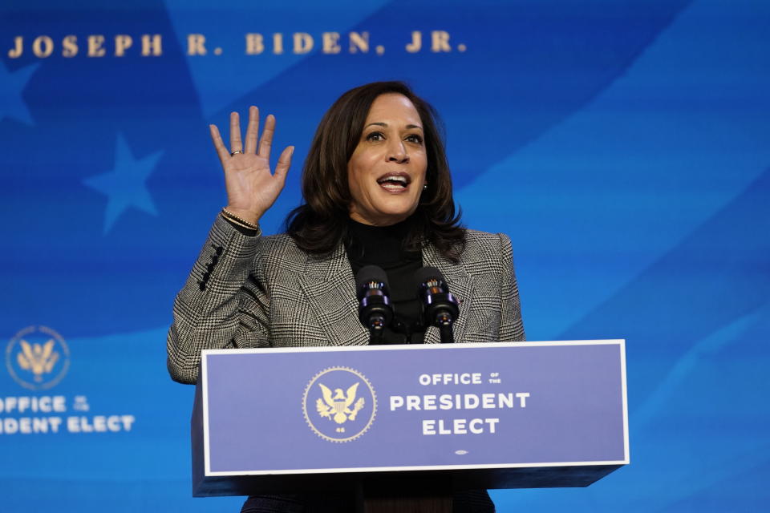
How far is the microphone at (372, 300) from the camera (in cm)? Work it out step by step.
Edges: (371, 265), (379, 344)
Physical size across the line of sight: about 11.4 cm
Size in the image = sqrt((379 - 371)^2 + (344 - 265)^2) = 79 px
Focal length: about 5920 px
Depth = focal length * physical size / size in the image = 5920 * 11.4 / 79 = 854.3 cm
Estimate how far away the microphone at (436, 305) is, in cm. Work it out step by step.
Edges: (436, 268), (443, 343)
Physical size across the line of sight: about 10.9 cm
Size in the image = sqrt((443 - 436)^2 + (343 - 268)^2) = 75 px
Depth = focal length * physical size / size in the image = 5920 * 10.9 / 75 = 860.4 cm
